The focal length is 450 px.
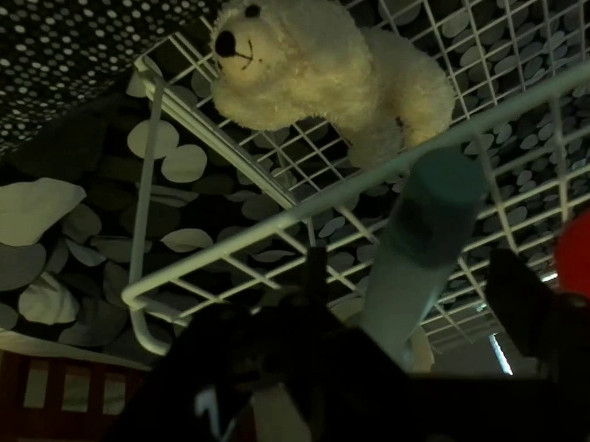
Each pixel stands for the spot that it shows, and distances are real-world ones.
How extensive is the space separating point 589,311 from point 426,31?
1.033 ft

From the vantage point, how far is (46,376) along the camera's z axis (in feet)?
3.375

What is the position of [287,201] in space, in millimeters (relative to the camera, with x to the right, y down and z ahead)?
(-7, -20, 461)

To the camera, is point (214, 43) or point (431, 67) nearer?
point (214, 43)

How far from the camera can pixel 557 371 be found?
0.282ft

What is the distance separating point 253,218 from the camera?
0.713m

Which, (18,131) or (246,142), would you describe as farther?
(246,142)

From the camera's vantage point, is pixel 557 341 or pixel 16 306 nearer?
pixel 557 341

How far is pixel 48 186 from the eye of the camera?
1.639ft

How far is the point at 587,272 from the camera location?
0.186 m

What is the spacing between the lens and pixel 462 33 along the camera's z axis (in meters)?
0.390

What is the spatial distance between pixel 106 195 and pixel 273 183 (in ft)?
1.006

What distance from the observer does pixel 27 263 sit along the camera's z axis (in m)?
0.584

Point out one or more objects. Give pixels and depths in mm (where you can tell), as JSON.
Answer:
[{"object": "bear", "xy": [315, 74], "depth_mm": 284}, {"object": "rack", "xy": [359, 182]}]

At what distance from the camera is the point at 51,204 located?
0.521 metres

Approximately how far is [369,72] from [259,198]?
0.399 metres

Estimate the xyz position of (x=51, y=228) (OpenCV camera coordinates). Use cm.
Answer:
(-29.4, 0.9, 56.8)

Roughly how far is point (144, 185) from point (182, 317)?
0.277 feet
